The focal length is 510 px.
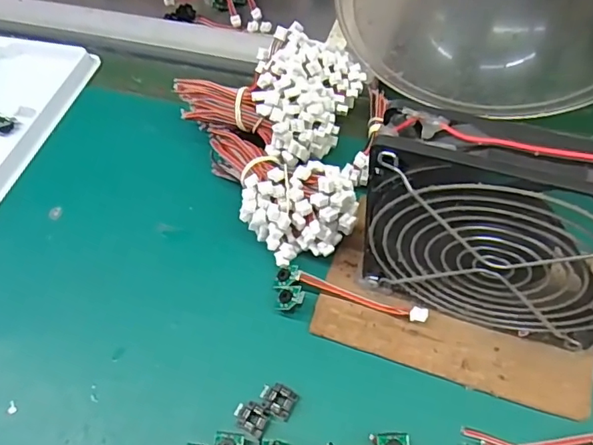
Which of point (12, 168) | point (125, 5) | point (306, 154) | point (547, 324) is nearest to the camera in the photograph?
point (547, 324)

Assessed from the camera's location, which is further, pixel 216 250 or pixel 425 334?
pixel 216 250

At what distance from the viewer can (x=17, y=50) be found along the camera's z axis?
1.468 feet

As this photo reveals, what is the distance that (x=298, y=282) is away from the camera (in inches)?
11.48

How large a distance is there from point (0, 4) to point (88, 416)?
0.399m

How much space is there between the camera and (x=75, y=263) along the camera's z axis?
32.4 cm

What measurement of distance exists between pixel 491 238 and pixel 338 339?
104mm

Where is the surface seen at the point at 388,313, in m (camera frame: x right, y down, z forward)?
(0.051, 0.050, 0.286)

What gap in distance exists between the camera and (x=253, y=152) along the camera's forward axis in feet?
1.072

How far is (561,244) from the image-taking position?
0.667 feet

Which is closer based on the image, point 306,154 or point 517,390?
point 517,390

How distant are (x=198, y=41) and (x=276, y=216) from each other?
22.0cm

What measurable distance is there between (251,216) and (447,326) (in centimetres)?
12.4

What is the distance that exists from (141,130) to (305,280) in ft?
0.586

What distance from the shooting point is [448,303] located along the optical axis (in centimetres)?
27.1

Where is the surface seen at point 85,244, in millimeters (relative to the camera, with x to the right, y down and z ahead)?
(-135, 14, 330)

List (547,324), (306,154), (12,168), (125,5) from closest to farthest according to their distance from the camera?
(547,324) → (306,154) → (12,168) → (125,5)

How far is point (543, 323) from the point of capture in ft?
0.817

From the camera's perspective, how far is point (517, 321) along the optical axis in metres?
0.258

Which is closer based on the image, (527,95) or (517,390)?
(517,390)

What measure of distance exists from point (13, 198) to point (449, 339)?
0.988 feet

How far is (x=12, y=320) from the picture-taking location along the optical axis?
30.6 cm

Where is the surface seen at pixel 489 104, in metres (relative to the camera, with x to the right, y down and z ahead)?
(0.134, -0.082, 0.357)
